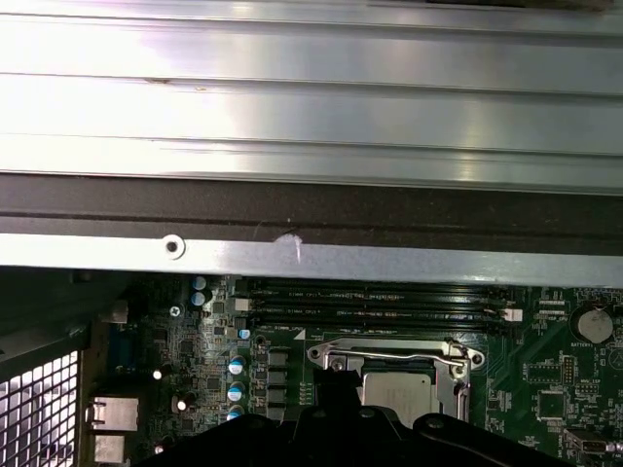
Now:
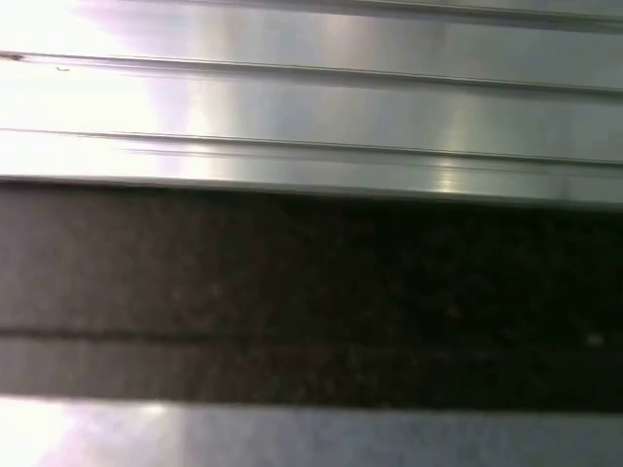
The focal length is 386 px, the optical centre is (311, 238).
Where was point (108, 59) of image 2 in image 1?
[232, 81]
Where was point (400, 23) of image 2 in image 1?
[461, 47]
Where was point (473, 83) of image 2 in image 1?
[519, 93]
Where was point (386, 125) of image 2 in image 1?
[450, 129]
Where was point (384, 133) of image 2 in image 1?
[448, 135]
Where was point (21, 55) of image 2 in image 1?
[169, 80]
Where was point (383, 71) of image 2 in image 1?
[447, 85]
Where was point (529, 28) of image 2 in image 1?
[565, 47]
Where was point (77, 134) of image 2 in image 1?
[209, 140]
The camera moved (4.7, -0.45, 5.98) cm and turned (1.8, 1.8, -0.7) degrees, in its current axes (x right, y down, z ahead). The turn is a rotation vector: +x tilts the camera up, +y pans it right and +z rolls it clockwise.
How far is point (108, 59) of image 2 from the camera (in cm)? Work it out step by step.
Same point in image 1: (232, 81)
Lens distortion: small
With the camera's turn undone = (232, 81) rotated by (-1.8, -1.8, 0.7) degrees = (222, 93)
Disparity in x = 222 - 108 = 114 px
Pixels from centre = 222 - 311 = -89 px
Depth = (focal length · move right - pixels from centre · move ahead) / disparity = (386 · 4.7 - (-89) · 5.98) / 114 = (1814.2 - (-532.22)) / 114 = 2346.42 / 114 = 20.6 cm
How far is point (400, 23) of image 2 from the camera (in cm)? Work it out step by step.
Same point in image 1: (461, 47)
Lens distortion: small
With the camera's turn undone = (461, 47) rotated by (-1.8, -1.8, 0.7) degrees = (447, 66)
Disparity in x = 447 - 400 = 47 px
Pixels from centre = 447 - 311 = 136 px
Depth = (focal length · move right - pixels from centre · move ahead) / disparity = (386 · 4.7 - 136 · 5.98) / 47 = (1814.2 - 813.28) / 47 = 1000.92 / 47 = 21.3 cm
